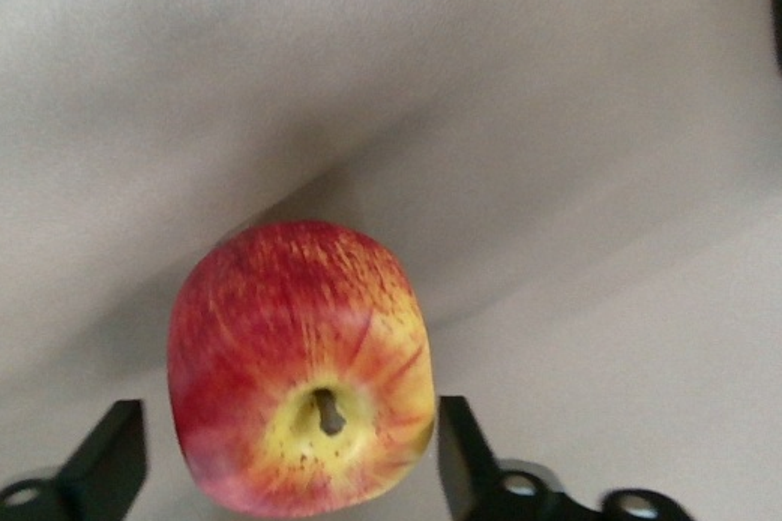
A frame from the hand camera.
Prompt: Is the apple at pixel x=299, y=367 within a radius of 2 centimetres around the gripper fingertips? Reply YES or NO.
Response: NO

